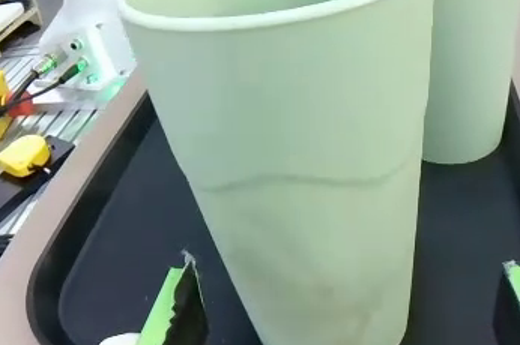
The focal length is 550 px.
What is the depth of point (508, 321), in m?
0.122
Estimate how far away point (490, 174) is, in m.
0.297
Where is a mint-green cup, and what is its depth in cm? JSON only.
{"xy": [281, 53], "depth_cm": 10.9}
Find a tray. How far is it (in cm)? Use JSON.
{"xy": [489, 215], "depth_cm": 27.2}
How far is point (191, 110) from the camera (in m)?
0.123
